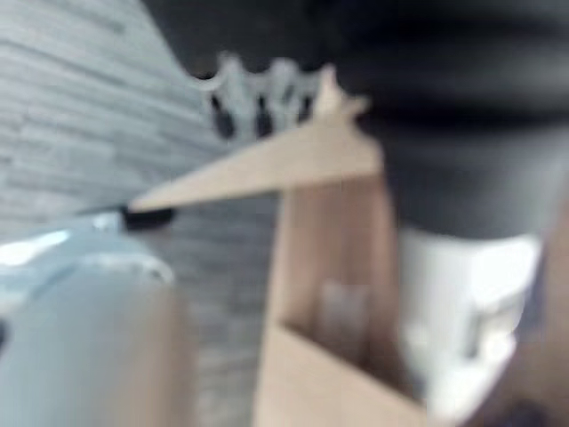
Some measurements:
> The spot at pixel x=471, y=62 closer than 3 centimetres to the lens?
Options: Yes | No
No
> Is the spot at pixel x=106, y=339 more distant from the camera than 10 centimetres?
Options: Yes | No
Yes
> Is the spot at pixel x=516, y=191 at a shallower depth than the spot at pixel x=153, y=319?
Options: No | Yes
Yes
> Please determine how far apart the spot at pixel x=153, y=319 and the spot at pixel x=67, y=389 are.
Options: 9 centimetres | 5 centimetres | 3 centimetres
5 centimetres
